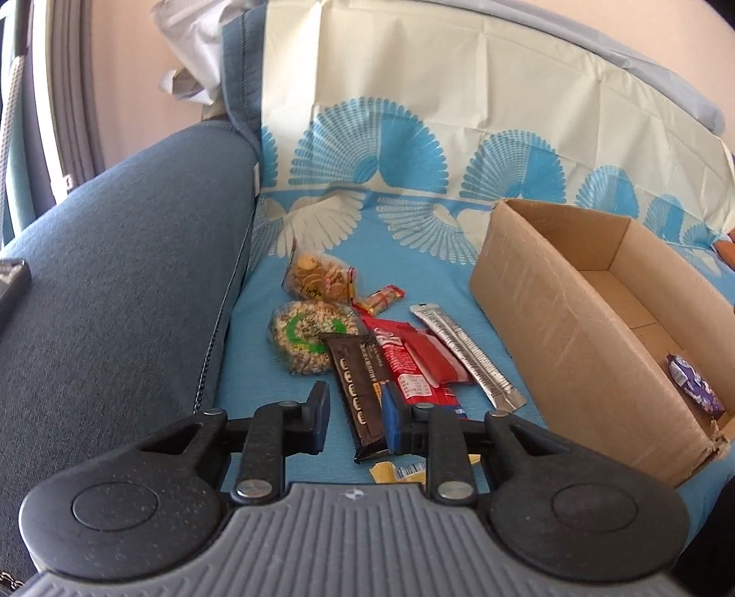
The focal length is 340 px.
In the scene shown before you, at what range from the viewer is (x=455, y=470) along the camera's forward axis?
0.07 meters

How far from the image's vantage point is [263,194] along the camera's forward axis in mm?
514

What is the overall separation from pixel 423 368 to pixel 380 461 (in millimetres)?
94

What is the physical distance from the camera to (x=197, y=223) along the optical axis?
0.27 meters

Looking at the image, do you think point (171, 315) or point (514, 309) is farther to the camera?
point (514, 309)

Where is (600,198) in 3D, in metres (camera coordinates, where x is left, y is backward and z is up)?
(-0.568, -0.618, 0.255)

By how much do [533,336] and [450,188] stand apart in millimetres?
340

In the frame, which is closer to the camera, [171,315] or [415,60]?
[171,315]

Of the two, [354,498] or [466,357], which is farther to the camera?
[466,357]

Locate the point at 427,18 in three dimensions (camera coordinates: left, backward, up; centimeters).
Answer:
(-12.7, -44.2, 52.1)

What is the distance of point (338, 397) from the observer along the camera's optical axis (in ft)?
0.96

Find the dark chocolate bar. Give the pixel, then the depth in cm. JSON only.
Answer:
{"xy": [361, 391], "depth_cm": 26.6}

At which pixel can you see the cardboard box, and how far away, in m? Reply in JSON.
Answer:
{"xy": [542, 312], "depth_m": 0.286}

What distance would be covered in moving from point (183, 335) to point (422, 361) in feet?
0.67

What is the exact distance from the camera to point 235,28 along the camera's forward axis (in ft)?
1.33

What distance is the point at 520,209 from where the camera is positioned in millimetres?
366

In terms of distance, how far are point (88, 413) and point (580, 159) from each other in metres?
0.85

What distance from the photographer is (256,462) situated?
6.9 cm

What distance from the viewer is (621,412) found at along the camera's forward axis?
0.606 feet
